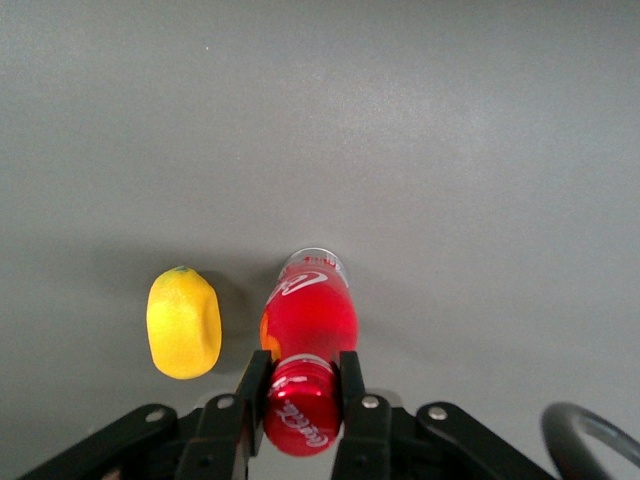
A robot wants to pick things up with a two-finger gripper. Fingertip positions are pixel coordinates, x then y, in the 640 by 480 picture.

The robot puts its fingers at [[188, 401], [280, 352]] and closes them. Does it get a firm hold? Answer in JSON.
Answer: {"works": false, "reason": "misses"}

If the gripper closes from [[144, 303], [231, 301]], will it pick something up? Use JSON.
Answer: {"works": true}

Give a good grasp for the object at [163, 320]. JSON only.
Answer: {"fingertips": [[141, 339], [235, 284]]}

